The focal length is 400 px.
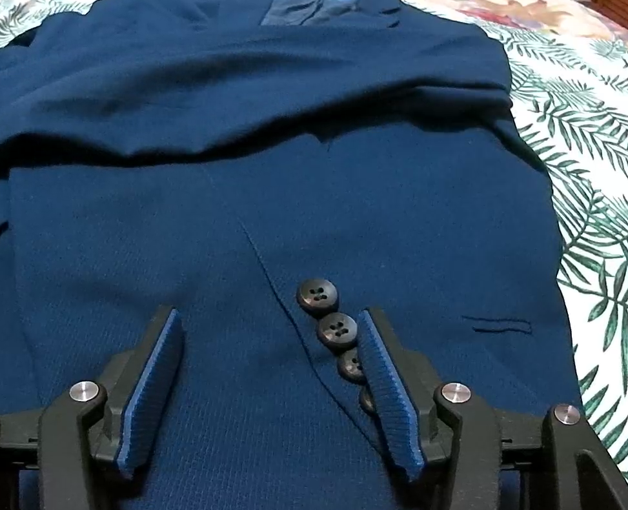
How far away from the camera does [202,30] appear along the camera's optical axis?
0.26m

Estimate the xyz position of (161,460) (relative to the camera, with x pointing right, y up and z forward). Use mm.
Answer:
(-36, -52, 84)

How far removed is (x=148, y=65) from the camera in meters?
0.19

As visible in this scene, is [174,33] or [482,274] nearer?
[482,274]

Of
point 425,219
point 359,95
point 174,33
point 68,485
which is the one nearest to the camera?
point 68,485

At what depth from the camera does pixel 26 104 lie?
0.14 meters

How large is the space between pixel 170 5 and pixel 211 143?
0.24 m

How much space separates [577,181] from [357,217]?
0.586 feet

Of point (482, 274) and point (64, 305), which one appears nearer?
point (64, 305)

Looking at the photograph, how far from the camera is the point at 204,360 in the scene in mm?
109

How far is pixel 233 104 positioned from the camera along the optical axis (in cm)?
20.0

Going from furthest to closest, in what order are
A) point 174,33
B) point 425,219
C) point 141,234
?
point 174,33 → point 425,219 → point 141,234

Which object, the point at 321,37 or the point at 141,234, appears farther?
the point at 321,37

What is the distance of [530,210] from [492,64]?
6.99 inches

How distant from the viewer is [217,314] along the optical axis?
0.395 feet

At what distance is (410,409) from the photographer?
0.08m

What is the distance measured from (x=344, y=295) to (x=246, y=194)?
0.200 ft

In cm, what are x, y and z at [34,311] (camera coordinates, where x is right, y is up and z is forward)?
(-8.5, -2.0, 9.9)

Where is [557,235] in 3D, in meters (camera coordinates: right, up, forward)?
(0.113, 0.006, 0.158)

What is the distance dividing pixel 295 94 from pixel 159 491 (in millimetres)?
194

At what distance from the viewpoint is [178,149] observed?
172 mm

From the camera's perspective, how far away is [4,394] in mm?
86

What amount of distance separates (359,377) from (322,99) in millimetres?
145
